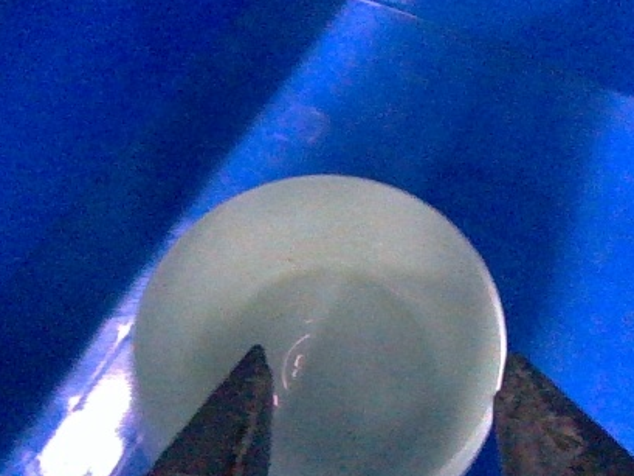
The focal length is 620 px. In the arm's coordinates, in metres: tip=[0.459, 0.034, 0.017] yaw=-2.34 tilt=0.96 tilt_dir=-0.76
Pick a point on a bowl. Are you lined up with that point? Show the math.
Bowl: pixel (369, 303)
Spot straight below the gripper: (365, 443)
Offset right in the image: about 0.002 m
Offset up in the image: about 0.051 m
Image right, in the arm's axes = (cos(yaw), sin(yaw)) = (cos(-2.34), sin(-2.34)) = (-0.696, -0.718)
Image up, in the arm's axes = (-sin(yaw), cos(yaw)) = (0.718, -0.696)
Move = offset right * image right + offset up * image up = 0.002 * (-0.696, -0.718) + 0.051 * (0.718, -0.696) = (0.035, -0.037) m
Goal = tip + move = (0.459, 0.034) + (0.035, -0.037) = (0.494, -0.003) m
Length of the move = sqrt(0.035^2 + (-0.037)^2) = 0.051 m
Lined up (within 0.02 m)? 0.051 >= 0.02, so no
